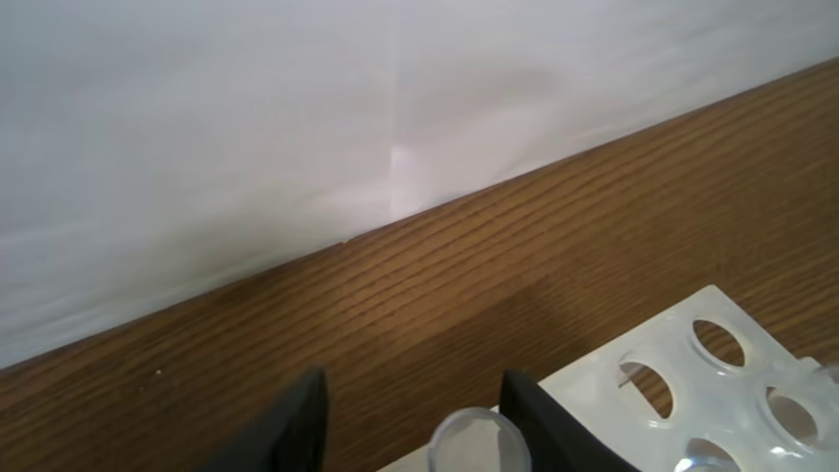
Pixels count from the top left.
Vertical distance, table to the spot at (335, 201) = 3.6 centimetres
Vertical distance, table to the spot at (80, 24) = 14.7 centimetres
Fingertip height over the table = 11.1 centimetres
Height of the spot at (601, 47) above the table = 8.3 centimetres
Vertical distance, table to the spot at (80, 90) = 12.7 centimetres
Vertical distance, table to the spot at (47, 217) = 8.0 centimetres
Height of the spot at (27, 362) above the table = 0.0 centimetres
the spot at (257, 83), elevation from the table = 11.4 centimetres
